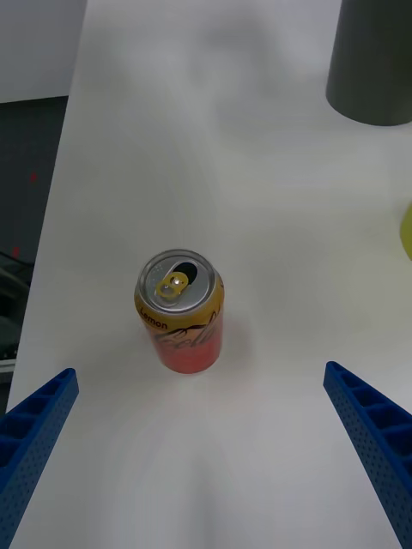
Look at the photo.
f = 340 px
- Range to the point at (217, 228)? Give it in centimetres.
- Approximately 41.6 cm.
- the point at (88, 407) or the point at (184, 528) nearer to camera
- the point at (184, 528)
- Camera distance of the point at (93, 152)? Give it in centimetres.
- About 49.7 cm from the camera.
